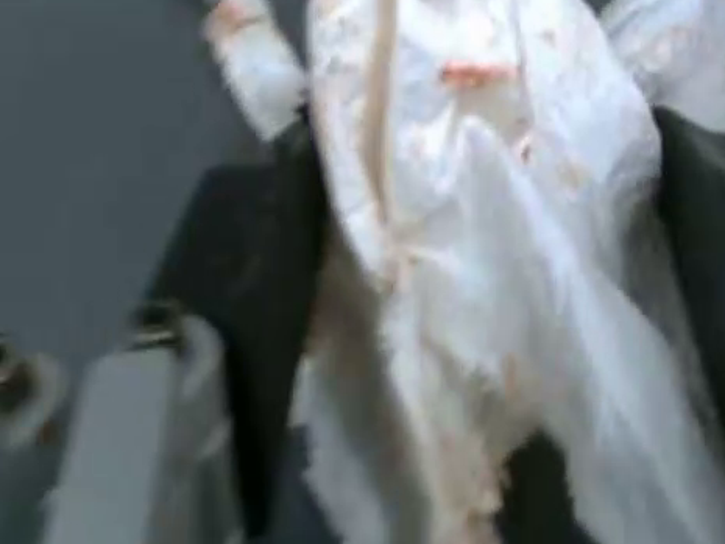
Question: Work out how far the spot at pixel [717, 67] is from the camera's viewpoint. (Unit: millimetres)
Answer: approx. 124 mm

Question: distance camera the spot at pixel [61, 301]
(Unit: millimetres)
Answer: approx. 113 mm

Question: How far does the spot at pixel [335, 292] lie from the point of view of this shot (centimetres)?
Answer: approx. 11.4 cm

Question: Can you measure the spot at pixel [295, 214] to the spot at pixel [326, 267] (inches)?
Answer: approx. 0.5 in

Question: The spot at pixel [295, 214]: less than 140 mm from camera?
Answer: yep

